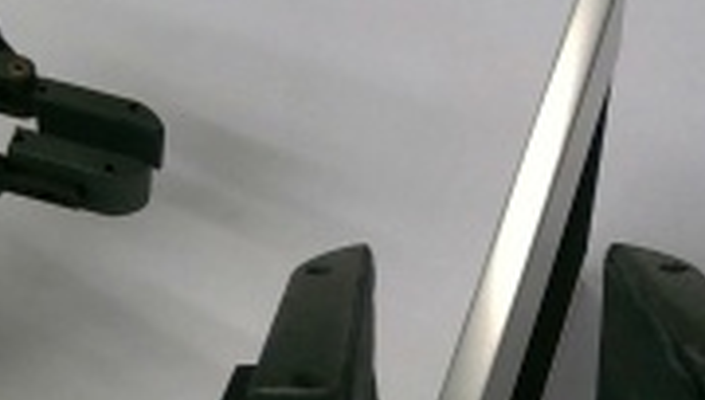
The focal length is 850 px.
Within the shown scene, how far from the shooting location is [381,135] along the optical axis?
1.123 feet

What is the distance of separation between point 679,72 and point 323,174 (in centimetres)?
14.1

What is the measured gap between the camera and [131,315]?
1.159ft

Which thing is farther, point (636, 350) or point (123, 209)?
point (123, 209)

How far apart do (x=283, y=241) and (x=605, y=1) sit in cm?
21.9

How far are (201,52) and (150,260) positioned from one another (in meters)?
0.106

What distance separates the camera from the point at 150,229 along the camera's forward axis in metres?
0.371

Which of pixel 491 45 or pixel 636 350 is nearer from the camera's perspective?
pixel 636 350

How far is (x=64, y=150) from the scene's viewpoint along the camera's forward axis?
0.264 meters

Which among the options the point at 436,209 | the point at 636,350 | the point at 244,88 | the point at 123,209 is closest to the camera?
the point at 636,350

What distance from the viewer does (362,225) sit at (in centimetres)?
32.6

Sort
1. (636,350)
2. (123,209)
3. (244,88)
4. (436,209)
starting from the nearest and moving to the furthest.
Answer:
(636,350) → (123,209) → (436,209) → (244,88)

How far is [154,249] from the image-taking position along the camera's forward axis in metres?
0.365

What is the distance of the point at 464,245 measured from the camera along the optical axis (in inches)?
11.94

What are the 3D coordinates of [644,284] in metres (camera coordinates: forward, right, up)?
(0.087, 0.031, -0.009)

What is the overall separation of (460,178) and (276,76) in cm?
10.8

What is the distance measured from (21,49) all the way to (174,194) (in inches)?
6.12

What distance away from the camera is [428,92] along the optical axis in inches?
13.52

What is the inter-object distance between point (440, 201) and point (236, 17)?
0.508ft

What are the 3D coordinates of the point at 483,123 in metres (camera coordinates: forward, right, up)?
(0.324, 0.051, 0.029)

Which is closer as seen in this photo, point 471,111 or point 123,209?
point 123,209

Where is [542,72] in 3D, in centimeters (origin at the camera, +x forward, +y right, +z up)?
(32.4, 7.3, 4.8)

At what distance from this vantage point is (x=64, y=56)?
1.477 ft
